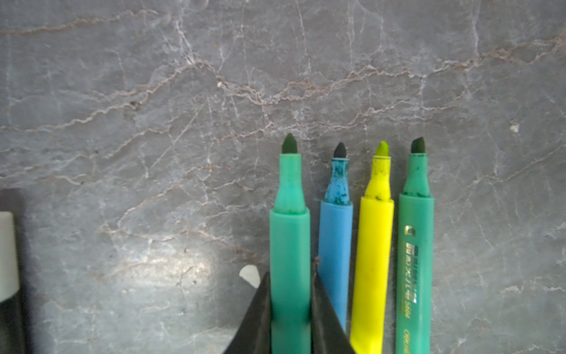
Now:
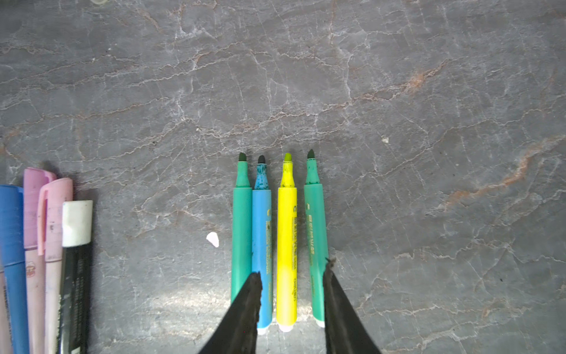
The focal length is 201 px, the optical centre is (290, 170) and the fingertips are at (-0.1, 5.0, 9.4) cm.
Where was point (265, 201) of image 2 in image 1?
[349, 226]
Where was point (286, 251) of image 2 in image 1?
[371, 308]
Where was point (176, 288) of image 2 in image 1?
[191, 351]
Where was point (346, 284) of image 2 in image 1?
[437, 328]
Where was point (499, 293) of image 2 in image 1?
out of view
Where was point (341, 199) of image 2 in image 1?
[444, 215]
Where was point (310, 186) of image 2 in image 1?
[419, 200]
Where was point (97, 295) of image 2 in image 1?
out of view
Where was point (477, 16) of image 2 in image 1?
out of view
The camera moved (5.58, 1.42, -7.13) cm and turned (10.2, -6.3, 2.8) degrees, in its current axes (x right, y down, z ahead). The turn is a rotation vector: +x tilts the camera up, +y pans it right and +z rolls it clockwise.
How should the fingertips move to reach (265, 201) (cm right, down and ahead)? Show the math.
Same point in image 1: (349, 226)
Lens distortion: small
With the camera's turn undone = (349, 226) rotated by (-10.2, 6.3, -2.8) degrees = (383, 266)
Shift in x = 383 - 265 = 118 px
Pixels from centre = 383 - 290 = 93 px
Depth = (focal length × move right - pixels from centre × move ahead) / shift = (201 × 5.58 - 93 × (-7.13)) / 118 = (1121.58 - (-663.09)) / 118 = 1784.67 / 118 = 15.1 cm
Right of the camera = (x - centre x) × depth / focal length = (265 - 290) × 15.1 / 201 = -1.9 cm
Down from the camera = (y - centre y) × depth / focal length = (201 - 170) × 15.1 / 201 = 2.3 cm
From the fingertips = (right, down, depth) - fingertips = (-1.9, 2.3, 15.1) - (-0.1, 5.0, 9.4) = (-1.8, -2.7, 5.7) cm
If I closed now, would that point be between the fingertips? no
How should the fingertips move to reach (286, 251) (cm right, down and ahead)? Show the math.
Same point in image 1: (371, 308)
Lens distortion: small
With the camera's turn undone = (371, 308) rotated by (-10.2, 6.3, -2.8) degrees = (424, 374)
Shift in x = 424 - 286 = 138 px
Pixels from centre = 424 - 290 = 134 px
Depth = (focal length × move right - pixels from centre × move ahead) / shift = (201 × 5.58 - 134 × (-7.13)) / 138 = (1121.58 - (-955.42)) / 138 = 2077 / 138 = 15.1 cm
Right of the camera ≈ -0.3 cm
Down from the camera ≈ 5.7 cm
From the fingertips = (right, down, depth) - fingertips = (-0.3, 5.7, 15.1) - (-0.1, 5.0, 9.4) = (-0.2, 0.7, 5.7) cm
If I closed now, would that point be between the fingertips? no
